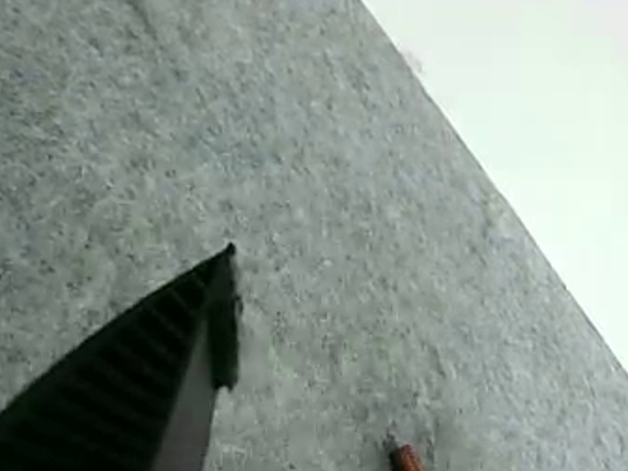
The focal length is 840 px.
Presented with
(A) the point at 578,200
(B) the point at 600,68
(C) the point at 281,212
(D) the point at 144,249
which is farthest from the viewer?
(A) the point at 578,200

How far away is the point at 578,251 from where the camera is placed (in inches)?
19.52

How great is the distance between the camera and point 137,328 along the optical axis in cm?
11.5

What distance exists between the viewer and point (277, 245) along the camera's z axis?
30.1 centimetres

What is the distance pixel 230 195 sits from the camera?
291 millimetres

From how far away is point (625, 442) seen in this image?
1.590ft

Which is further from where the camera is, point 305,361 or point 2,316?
point 305,361

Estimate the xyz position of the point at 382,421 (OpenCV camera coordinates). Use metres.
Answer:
(0.024, 0.066, 0.311)

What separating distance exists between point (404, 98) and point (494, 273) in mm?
101

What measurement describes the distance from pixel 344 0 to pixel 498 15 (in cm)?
8.0

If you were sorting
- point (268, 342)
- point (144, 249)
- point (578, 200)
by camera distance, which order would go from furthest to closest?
point (578, 200), point (268, 342), point (144, 249)

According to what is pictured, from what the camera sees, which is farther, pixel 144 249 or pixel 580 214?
pixel 580 214

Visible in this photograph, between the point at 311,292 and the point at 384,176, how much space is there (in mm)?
96

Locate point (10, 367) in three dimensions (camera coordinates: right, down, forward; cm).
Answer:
(-7.2, 3.1, 20.1)

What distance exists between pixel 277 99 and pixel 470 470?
16.5 cm

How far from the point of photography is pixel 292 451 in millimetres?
268

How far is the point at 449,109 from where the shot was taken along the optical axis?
1.531 feet

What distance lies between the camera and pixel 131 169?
0.257 m

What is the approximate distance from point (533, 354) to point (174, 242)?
239 mm

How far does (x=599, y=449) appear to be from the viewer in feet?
1.490

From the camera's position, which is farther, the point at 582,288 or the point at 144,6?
the point at 582,288

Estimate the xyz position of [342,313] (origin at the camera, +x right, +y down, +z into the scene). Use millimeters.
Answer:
(11, 29, 317)

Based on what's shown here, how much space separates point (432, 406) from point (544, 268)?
17.9 centimetres
